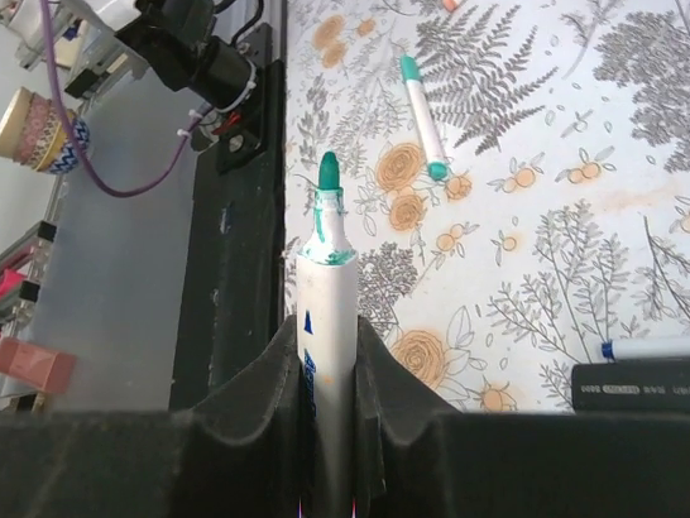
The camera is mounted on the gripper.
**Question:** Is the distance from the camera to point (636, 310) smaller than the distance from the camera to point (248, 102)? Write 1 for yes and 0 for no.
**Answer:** 1

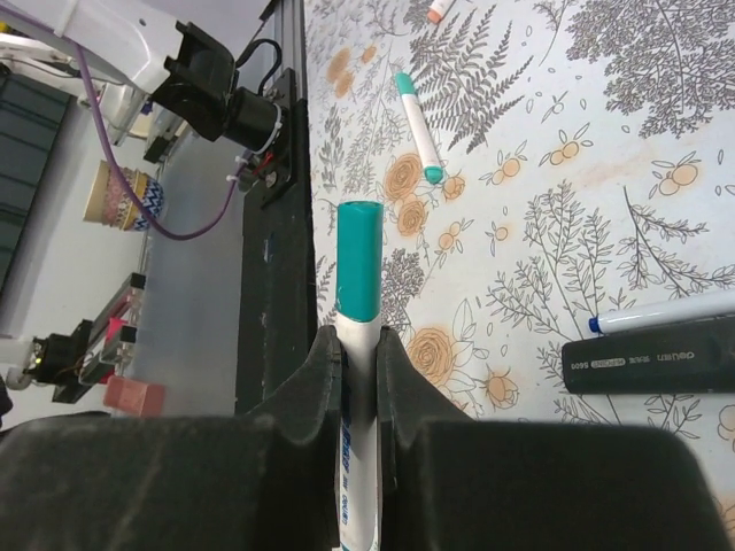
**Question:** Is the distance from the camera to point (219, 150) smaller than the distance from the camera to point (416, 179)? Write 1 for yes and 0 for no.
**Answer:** 0

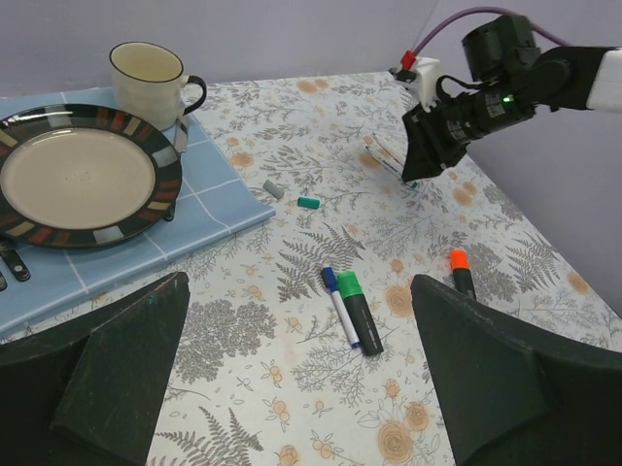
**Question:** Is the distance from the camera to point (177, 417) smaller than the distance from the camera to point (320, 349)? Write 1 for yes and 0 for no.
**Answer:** 1

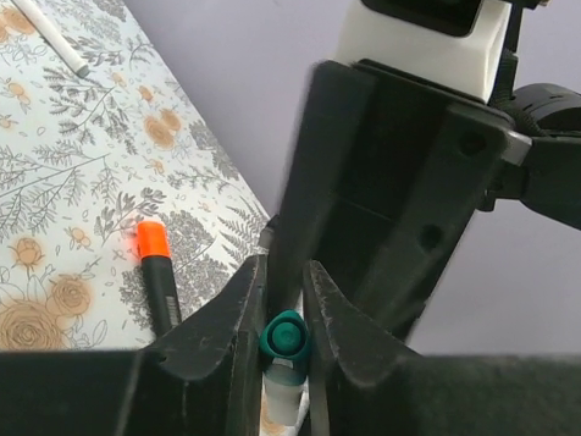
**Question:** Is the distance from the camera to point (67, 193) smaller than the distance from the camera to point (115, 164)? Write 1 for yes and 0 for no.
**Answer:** 1

